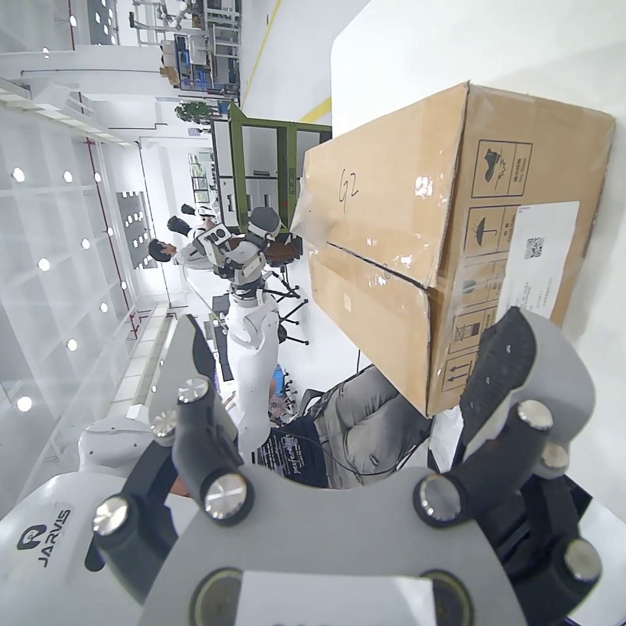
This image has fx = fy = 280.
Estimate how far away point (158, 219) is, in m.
6.078
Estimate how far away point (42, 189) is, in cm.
424.1
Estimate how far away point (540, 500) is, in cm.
6.7
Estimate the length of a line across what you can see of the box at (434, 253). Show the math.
Real size ≈ 23.7 cm
Opposite edges: (403, 394), (473, 85)
Size in the image = sqrt((473 - 403)^2 + (394 - 85)^2) = 317 px
